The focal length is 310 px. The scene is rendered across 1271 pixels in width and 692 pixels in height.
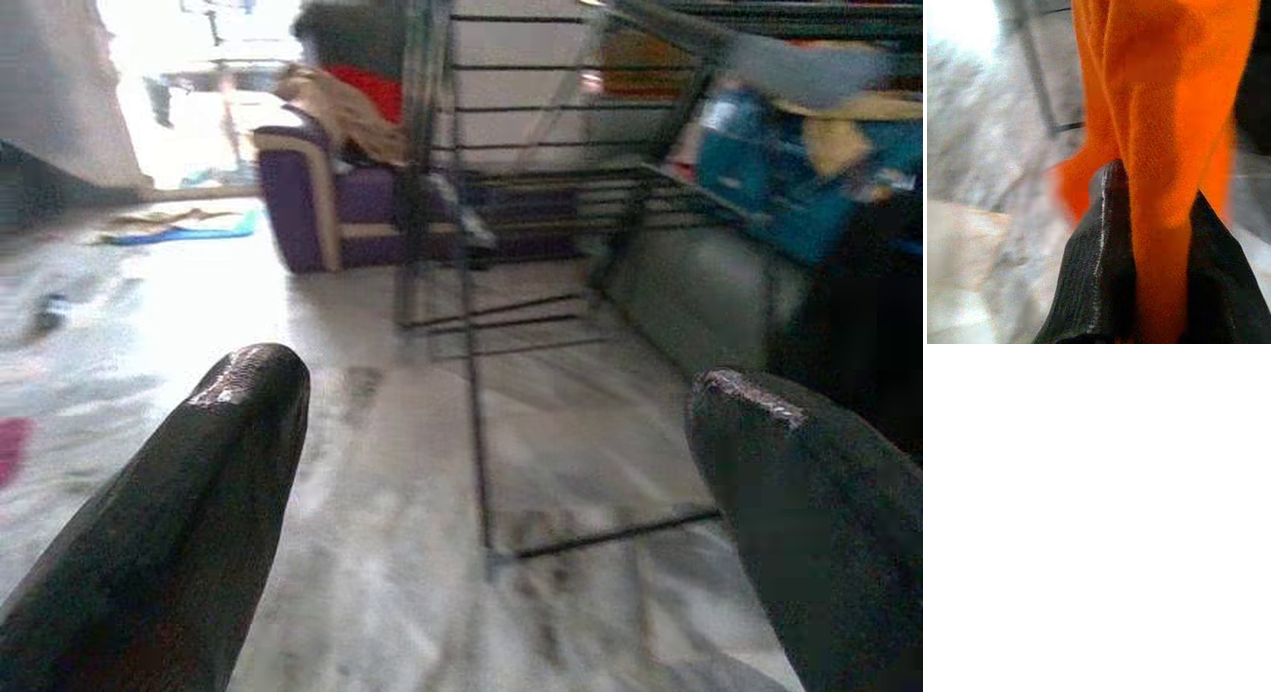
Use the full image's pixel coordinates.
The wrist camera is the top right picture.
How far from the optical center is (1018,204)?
0.888 meters

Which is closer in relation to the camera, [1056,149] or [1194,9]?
[1194,9]

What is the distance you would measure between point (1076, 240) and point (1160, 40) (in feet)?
0.141

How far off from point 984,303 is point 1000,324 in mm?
69

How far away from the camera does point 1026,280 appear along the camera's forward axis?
2.592 ft

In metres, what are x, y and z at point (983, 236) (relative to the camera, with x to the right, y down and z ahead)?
(-0.312, 0.173, 0.856)

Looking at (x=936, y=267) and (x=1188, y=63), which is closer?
(x=1188, y=63)

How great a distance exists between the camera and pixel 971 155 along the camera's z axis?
984 millimetres

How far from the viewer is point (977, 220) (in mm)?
878

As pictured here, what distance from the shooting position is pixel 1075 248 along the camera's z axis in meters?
0.062

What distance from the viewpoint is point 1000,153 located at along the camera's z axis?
3.205 feet

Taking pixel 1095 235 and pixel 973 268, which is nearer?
pixel 1095 235

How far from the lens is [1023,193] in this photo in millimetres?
902

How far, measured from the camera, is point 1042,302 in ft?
2.502

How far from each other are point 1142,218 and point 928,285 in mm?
928

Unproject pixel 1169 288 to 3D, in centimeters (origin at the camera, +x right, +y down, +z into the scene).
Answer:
(1.3, 2.1, 5.6)

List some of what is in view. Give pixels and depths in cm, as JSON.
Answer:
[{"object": "orange cloth", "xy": [1166, 122], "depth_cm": 5.7}]
